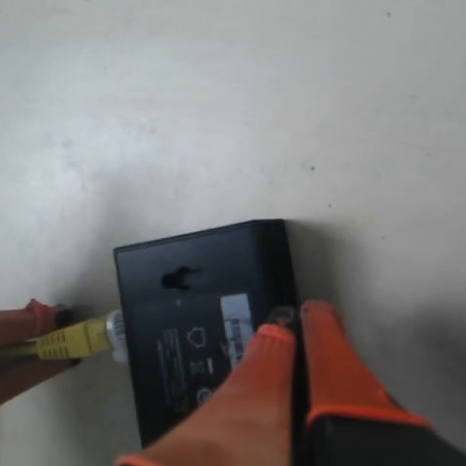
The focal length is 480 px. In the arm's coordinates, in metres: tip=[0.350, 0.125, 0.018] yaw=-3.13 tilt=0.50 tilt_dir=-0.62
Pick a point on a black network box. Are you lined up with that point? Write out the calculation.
Black network box: at (198, 291)
Where the gripper would land: (343, 307)
Error right in the image ≈ -0.035 m
Error up in the image ≈ 0.006 m
Image right, in the arm's axes = (cos(yaw), sin(yaw)) = (cos(-3.13), sin(-3.13)) = (-1.000, -0.012)
Image up, in the arm's axes = (-sin(yaw), cos(yaw)) = (0.012, -1.000)
Move = error right * image right + error up * image up = -0.035 * (-1.000, -0.012) + 0.006 * (0.012, -1.000) = (0.035, -0.006) m
Target = tip + move = (0.350, 0.125) + (0.035, -0.006) = (0.385, 0.119) m
Length of the move = sqrt(0.035^2 + (-0.006)^2) = 0.036 m
Lined up (within 0.02 m)? 0.036 >= 0.02, so no
